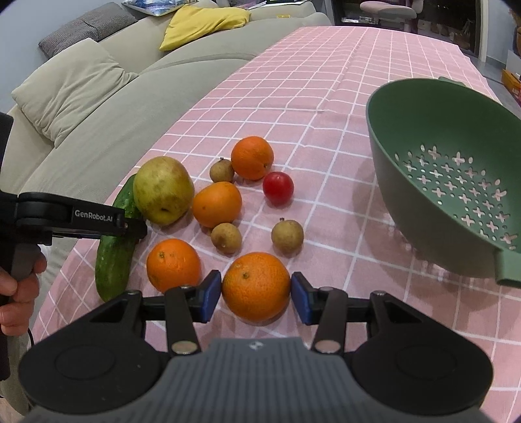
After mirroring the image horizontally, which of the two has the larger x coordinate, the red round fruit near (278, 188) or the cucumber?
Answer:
The cucumber.
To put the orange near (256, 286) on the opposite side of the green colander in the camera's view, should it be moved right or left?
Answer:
Right.
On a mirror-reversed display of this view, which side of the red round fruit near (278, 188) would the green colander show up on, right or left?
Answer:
Left.
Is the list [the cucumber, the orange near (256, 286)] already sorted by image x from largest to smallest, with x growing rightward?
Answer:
No.
